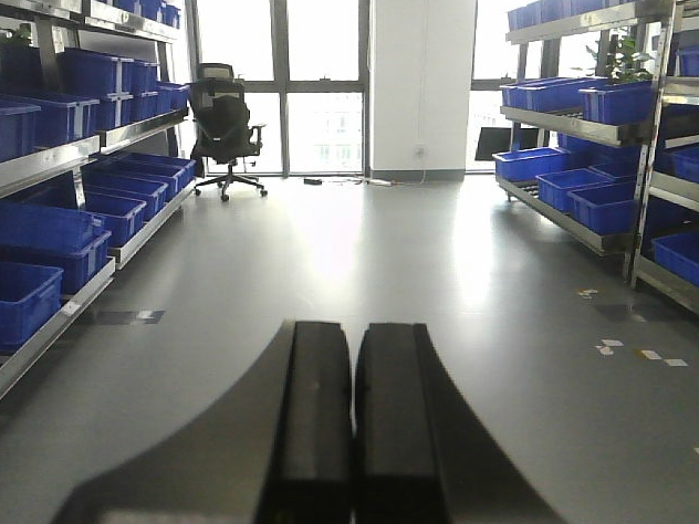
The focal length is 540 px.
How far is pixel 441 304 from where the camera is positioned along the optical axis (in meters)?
2.47

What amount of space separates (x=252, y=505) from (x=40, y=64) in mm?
2658

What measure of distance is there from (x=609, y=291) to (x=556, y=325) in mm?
518

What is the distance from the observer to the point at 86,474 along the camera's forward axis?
1.35 metres

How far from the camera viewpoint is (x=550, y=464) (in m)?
1.50

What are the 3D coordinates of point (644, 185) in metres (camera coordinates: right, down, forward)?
(1.400, -0.368, 2.640)

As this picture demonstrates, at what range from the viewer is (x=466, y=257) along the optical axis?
307.8cm

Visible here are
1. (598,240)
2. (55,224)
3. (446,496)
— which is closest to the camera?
(446,496)

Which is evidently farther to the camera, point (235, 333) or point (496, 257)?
point (496, 257)

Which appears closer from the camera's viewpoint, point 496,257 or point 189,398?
point 189,398

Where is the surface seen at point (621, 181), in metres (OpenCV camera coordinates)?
(1.526, -0.454, 3.117)

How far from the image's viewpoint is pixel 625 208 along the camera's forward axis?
2822mm

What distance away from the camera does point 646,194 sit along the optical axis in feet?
8.62

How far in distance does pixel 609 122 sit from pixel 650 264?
72.3 cm

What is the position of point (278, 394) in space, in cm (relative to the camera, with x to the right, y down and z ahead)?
(-1.1, 2.1, 8.8)

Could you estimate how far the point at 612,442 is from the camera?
1.60 meters

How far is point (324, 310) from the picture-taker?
2.33 metres

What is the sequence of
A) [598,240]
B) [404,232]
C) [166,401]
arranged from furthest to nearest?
[404,232] > [598,240] > [166,401]

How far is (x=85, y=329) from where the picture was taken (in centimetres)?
204.3

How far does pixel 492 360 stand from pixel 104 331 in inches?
56.54

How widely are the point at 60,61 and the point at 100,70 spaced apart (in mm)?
157

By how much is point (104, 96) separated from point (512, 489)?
2698 mm

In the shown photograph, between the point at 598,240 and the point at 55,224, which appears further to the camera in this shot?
the point at 598,240
